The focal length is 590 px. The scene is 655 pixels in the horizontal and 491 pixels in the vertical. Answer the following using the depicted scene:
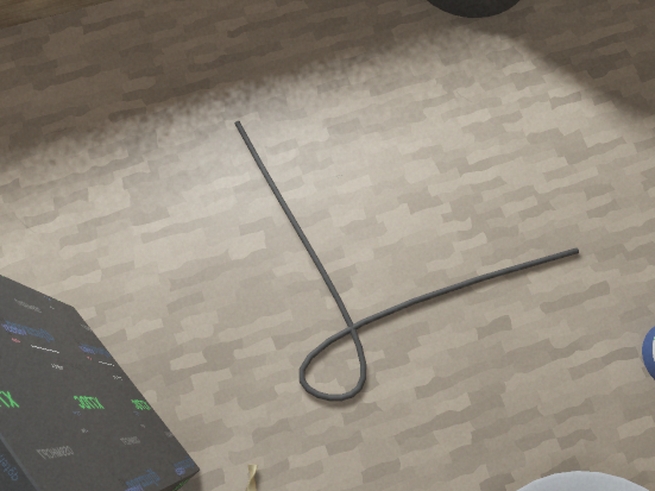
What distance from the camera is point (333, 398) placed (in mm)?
440

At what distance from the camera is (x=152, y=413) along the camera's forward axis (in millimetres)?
428

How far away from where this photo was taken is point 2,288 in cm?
33.4

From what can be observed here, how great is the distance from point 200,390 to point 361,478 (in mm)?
134

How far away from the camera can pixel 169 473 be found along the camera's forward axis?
1.157 feet

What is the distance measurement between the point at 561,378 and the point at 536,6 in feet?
1.101

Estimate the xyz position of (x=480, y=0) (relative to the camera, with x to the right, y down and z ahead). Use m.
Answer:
(0.134, -0.213, 0.511)

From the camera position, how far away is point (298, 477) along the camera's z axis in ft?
1.410

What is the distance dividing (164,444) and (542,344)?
286 millimetres

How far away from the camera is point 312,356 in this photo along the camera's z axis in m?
0.448

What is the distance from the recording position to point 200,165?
49.2 centimetres

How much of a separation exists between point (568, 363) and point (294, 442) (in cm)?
21.7

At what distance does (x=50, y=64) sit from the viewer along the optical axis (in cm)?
51.4

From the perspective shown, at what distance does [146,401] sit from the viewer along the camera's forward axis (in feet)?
1.440

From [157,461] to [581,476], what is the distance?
28.6 cm

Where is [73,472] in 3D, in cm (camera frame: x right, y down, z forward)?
(-10.0, 8.9, 23.7)

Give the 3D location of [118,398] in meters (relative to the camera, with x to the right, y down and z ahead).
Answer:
(-0.131, 0.096, 0.375)

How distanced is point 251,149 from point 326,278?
4.97 inches
